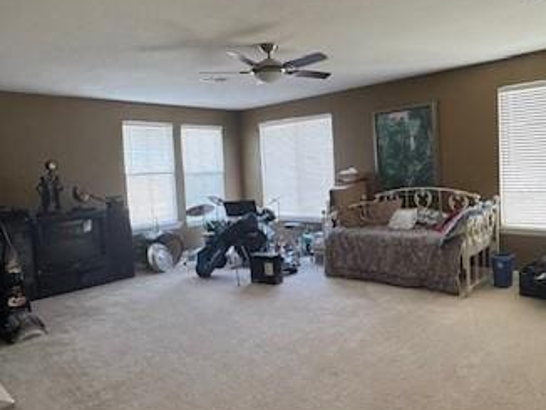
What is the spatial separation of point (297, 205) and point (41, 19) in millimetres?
5075

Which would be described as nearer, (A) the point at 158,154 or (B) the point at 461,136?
(B) the point at 461,136

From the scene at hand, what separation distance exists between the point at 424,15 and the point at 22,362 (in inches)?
163

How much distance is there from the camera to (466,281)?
4662mm

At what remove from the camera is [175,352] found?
3758mm

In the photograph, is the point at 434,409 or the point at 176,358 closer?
the point at 434,409

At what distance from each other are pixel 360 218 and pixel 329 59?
7.55ft

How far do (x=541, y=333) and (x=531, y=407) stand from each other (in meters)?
1.17

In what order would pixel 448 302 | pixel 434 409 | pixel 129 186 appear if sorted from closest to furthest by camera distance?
pixel 434 409 → pixel 448 302 → pixel 129 186

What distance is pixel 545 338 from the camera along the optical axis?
3331mm

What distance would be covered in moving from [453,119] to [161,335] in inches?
161

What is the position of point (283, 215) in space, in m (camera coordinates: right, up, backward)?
(0.24, -0.16, -7.99)

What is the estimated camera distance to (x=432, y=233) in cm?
493

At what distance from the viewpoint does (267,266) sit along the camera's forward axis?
570 centimetres

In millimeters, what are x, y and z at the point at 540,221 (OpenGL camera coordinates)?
(3033, -185, -4814)

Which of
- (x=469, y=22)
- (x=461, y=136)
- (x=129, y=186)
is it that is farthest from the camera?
(x=129, y=186)

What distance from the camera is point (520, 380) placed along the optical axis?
9.10 ft

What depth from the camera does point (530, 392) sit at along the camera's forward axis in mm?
2630

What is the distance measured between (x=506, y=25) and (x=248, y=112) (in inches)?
206

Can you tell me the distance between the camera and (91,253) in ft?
20.4

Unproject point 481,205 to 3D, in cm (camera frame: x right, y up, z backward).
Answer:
(234, 1, -482)

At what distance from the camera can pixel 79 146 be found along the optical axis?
6567 mm

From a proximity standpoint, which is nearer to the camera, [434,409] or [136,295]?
[434,409]
